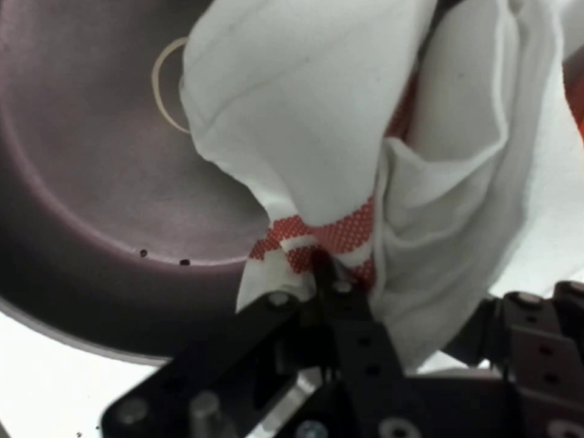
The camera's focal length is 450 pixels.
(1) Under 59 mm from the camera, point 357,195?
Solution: No
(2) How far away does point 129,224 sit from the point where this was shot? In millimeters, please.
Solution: Close to 283 mm.
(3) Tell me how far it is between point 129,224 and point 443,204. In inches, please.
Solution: That's roughly 8.4 in.
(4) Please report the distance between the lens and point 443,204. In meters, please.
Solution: Maybe 0.133 m.
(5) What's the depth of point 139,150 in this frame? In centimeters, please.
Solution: That's 26.9 cm.
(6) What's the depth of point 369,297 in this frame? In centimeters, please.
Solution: Roughly 13.5 cm from the viewpoint.
